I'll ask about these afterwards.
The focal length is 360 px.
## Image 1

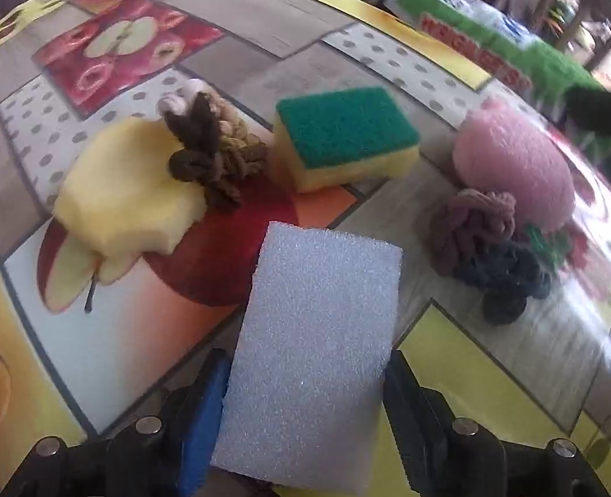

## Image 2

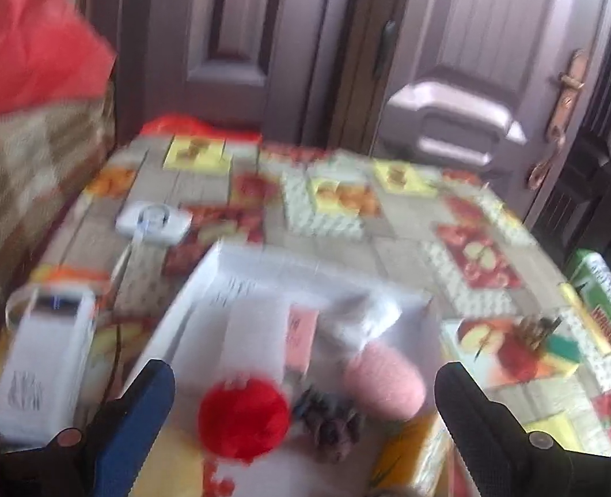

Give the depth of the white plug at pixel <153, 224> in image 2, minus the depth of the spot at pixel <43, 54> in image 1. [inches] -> 8.2 inches
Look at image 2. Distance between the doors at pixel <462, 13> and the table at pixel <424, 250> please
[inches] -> 28.7 inches
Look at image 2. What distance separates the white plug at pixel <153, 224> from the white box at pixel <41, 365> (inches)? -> 9.5 inches
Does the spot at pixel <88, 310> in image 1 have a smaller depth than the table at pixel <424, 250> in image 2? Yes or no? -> yes
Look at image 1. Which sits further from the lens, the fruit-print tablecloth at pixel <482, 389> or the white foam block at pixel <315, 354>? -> the fruit-print tablecloth
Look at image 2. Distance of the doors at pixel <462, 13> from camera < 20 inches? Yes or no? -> no
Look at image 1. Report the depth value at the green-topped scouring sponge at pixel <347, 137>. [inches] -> 5.8 inches
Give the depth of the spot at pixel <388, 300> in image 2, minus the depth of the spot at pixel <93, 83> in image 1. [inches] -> 6.8 inches
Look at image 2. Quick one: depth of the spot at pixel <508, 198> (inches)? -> 43.9 inches
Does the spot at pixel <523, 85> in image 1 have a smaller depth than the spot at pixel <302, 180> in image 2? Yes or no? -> yes
